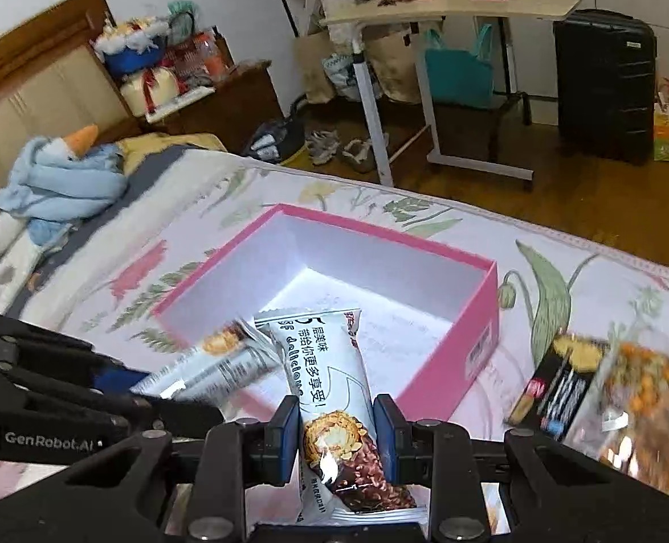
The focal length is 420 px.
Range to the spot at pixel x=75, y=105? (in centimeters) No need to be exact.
Estimated at 112 cm.
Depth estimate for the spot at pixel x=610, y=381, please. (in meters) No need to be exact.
About 0.31 m.
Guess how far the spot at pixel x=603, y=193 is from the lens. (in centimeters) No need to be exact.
Estimated at 118 cm.
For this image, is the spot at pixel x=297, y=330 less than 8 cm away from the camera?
no
